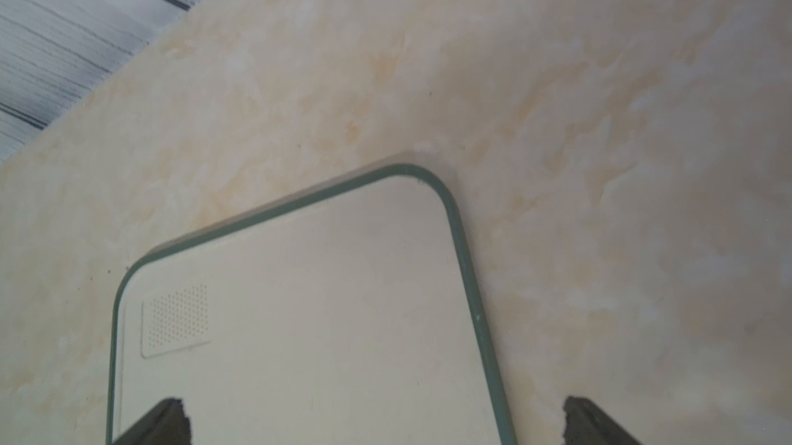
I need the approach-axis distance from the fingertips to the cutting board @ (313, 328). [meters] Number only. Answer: 0.111
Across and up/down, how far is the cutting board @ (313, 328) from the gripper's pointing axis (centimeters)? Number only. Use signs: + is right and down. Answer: (-4.3, 9.9)
